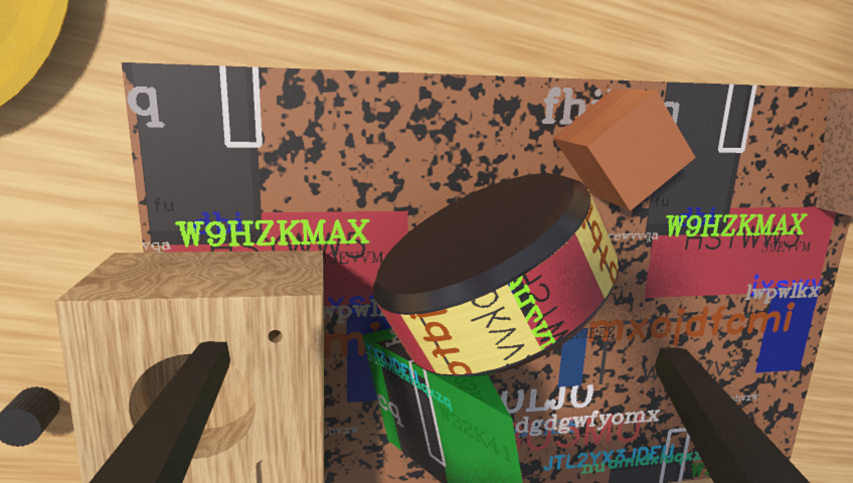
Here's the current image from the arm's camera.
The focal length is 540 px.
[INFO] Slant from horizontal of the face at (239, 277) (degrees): 90°
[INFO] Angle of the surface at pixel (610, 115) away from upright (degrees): 0°
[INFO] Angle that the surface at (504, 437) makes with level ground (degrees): 63°
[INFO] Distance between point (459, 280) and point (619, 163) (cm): 9 cm
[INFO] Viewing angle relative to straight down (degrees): 19°
